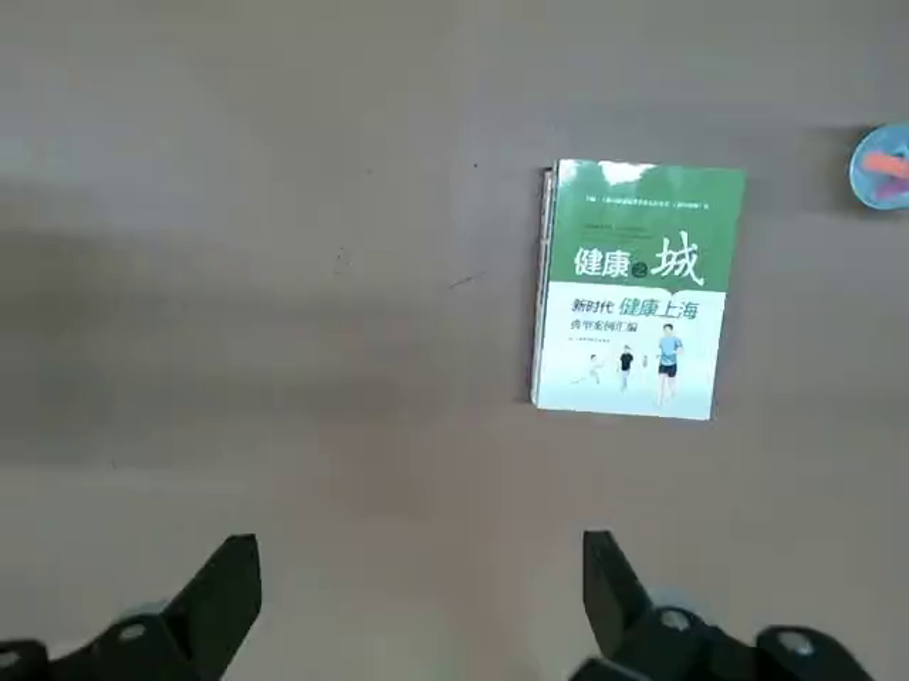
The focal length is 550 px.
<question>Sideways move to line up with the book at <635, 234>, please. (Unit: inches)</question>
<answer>The horizontal offset in the image from the tool tip to the book at <635, 234> is 6.9 in right.</answer>
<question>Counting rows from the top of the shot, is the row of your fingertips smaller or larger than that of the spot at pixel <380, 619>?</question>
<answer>The row number is smaller for the fingertips.</answer>
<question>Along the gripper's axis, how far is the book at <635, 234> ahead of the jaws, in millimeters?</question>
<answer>The fingertips would draw level with the book at <635, 234> after a forward move of 376 mm.</answer>
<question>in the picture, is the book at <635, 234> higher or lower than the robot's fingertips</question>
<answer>The book at <635, 234> is higher in the picture.</answer>
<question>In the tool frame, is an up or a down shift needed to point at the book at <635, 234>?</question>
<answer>For pointing at the book at <635, 234>, the required vertical shift in gripper coordinates is up.</answer>
